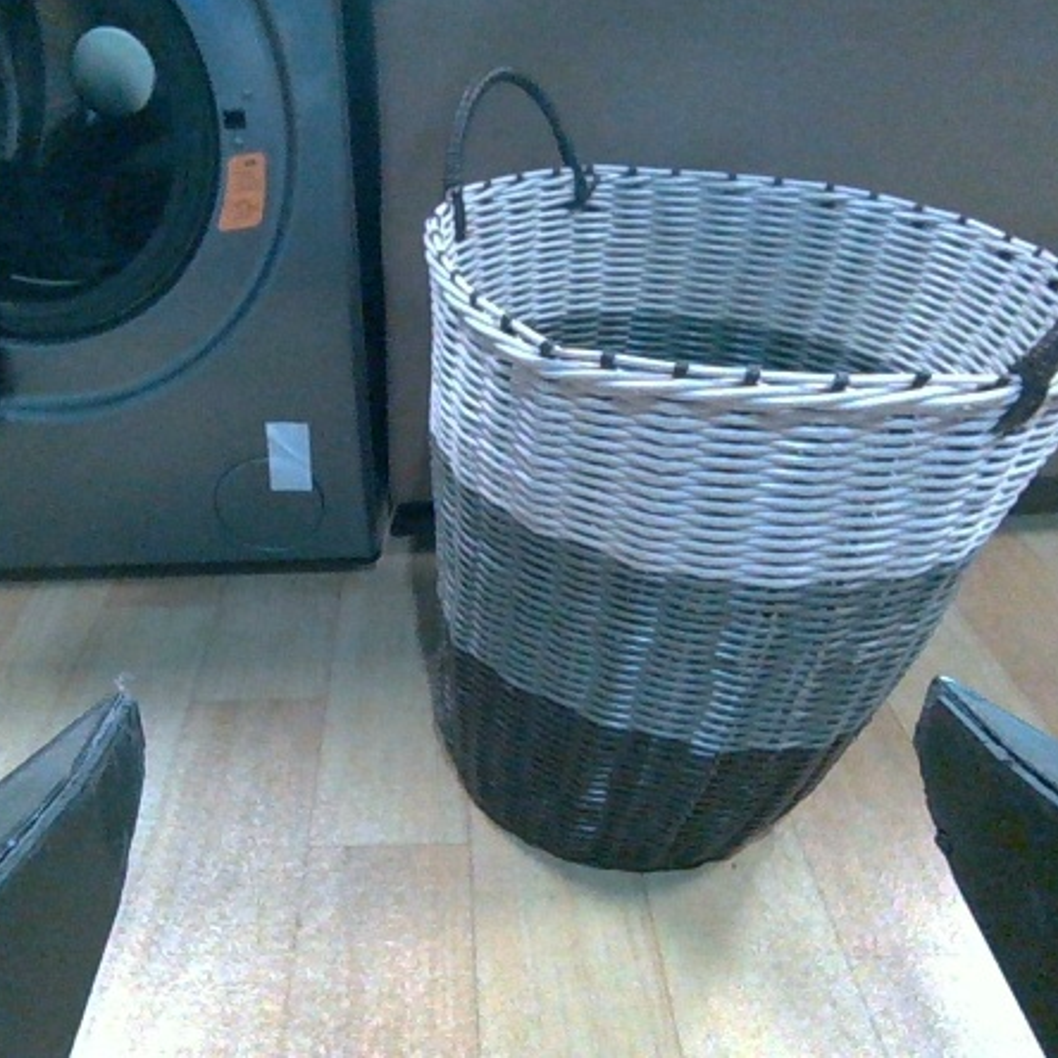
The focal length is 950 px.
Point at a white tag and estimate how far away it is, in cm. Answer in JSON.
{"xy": [291, 475], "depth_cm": 93.9}
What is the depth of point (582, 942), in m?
0.675
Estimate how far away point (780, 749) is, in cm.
61.4
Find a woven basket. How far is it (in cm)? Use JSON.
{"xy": [730, 444], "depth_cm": 49.5}
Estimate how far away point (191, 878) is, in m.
0.722
